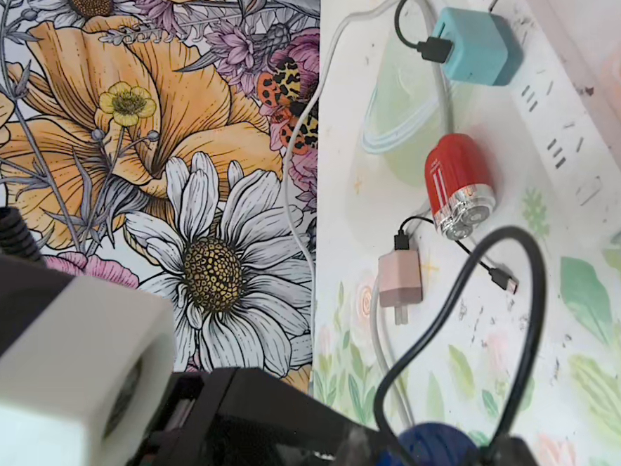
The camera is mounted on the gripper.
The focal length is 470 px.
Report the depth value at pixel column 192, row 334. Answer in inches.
Roughly 29.3 in
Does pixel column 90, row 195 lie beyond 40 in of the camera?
No
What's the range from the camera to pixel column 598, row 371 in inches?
Roughly 9.5 in
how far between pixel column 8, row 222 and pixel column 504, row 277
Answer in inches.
Roughly 10.5 in
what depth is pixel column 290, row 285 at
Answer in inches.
Roughly 30.5 in
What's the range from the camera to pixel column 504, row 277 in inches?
Roughly 12.3 in
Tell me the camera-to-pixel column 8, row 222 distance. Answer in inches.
Roughly 7.4 in
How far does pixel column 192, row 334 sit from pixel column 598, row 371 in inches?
Roughly 23.5 in
